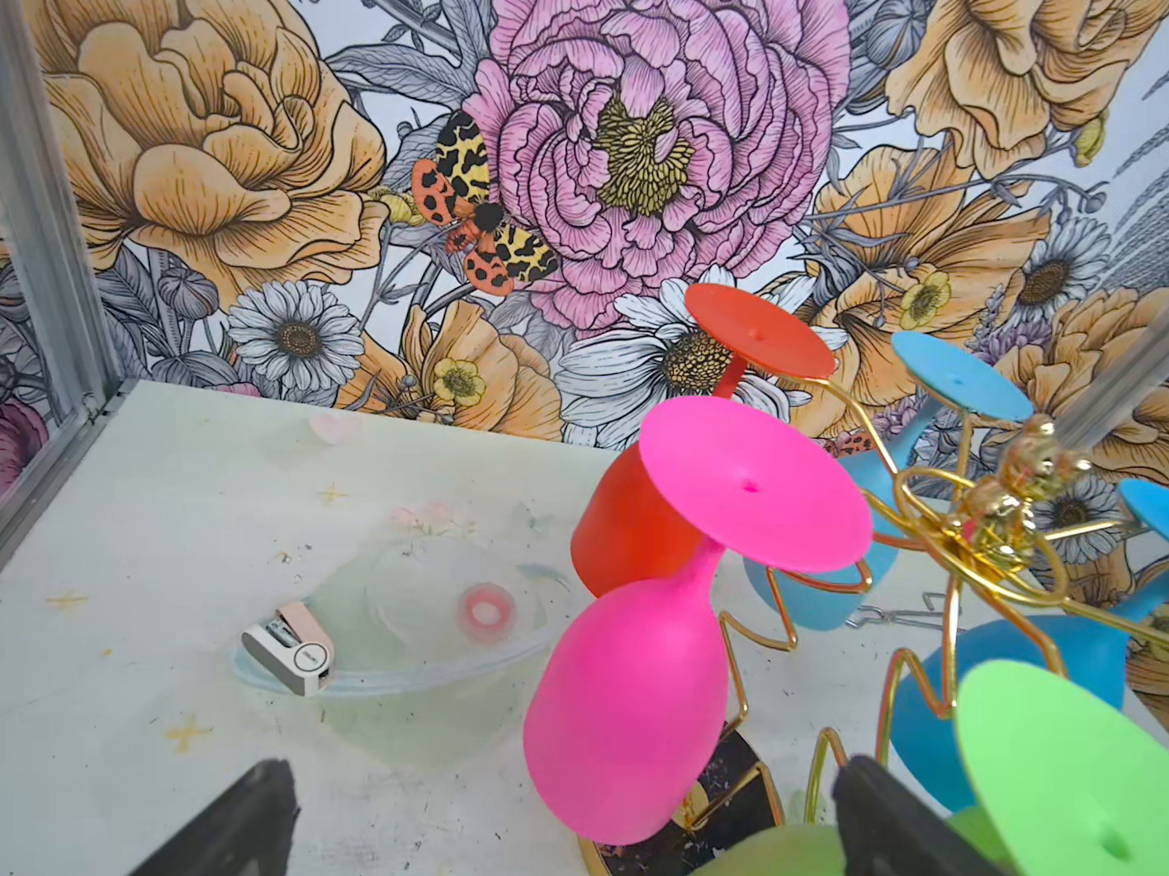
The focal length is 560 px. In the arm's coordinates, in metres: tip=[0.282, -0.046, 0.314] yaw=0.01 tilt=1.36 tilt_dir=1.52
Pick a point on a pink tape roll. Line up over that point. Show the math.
Pink tape roll: at (482, 611)
Spot straight below the gripper: below the image
Error right in the image ≈ 0.011 m
Error up in the image ≈ 0.261 m
Image right, in the arm's axes = (cos(yaw), sin(yaw)) = (cos(0.01), sin(0.01)) = (1.000, 0.010)
Image up, in the arm's axes = (-sin(yaw), cos(yaw)) = (-0.010, 1.000)
Move = error right × image right + error up × image up = 0.011 × (1.000, 0.010) + 0.261 × (-0.010, 1.000) = (0.008, 0.261) m
Goal = tip + move = (0.282, -0.046) + (0.008, 0.261) = (0.290, 0.215) m
Distance to move = √(0.008² + 0.261²) = 0.261 m
Lined up before the move (within 0.02 m)? 0.261 ≥ 0.02, so no
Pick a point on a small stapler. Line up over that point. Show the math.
Small stapler: at (292, 656)
Spot straight below the gripper: below the image
Error right in the image ≈ -0.116 m
Error up in the image ≈ 0.183 m
Image right, in the arm's axes = (cos(yaw), sin(yaw)) = (cos(0.01), sin(0.01)) = (1.000, 0.010)
Image up, in the arm's axes = (-sin(yaw), cos(yaw)) = (-0.010, 1.000)
Move = error right × image right + error up × image up = -0.116 × (1.000, 0.010) + 0.183 × (-0.010, 1.000) = (-0.118, 0.182) m
Goal = tip + move = (0.282, -0.046) + (-0.118, 0.182) = (0.164, 0.136) m
Distance to move = √((-0.118)² + 0.182²) = 0.217 m
Lined up before the move (within 0.02 m)? 0.217 ≥ 0.02, so no
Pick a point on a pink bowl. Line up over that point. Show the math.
Pink bowl: at (624, 713)
Spot straight below the gripper: below the image
Error right in the image ≈ 0.049 m
Error up in the image ≈ 0.069 m
Image right, in the arm's axes = (cos(yaw), sin(yaw)) = (cos(0.01), sin(0.01)) = (1.000, 0.010)
Image up, in the arm's axes = (-sin(yaw), cos(yaw)) = (-0.010, 1.000)
Move = error right × image right + error up × image up = 0.049 × (1.000, 0.010) + 0.069 × (-0.010, 1.000) = (0.048, 0.069) m
Goal = tip + move = (0.282, -0.046) + (0.048, 0.069) = (0.330, 0.023) m
Distance to move = √(0.048² + 0.069²) = 0.084 m
Lined up before the move (within 0.02 m)? 0.084 ≥ 0.02, so no
